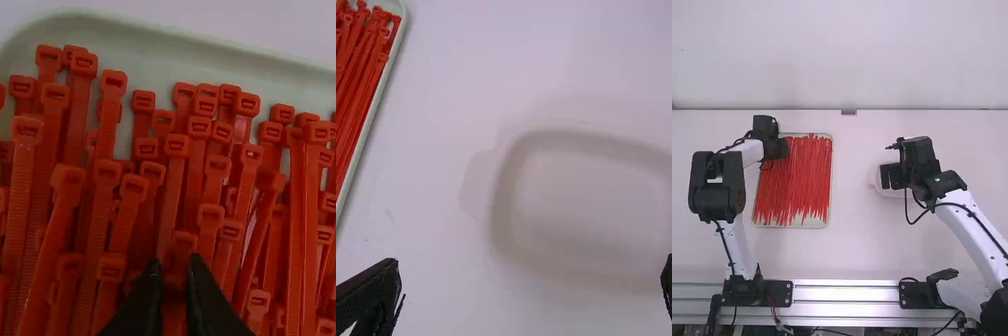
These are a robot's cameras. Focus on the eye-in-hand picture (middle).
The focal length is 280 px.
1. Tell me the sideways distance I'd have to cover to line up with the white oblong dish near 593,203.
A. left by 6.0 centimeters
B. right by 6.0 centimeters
B
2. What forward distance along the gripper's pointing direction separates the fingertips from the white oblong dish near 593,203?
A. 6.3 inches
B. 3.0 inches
A
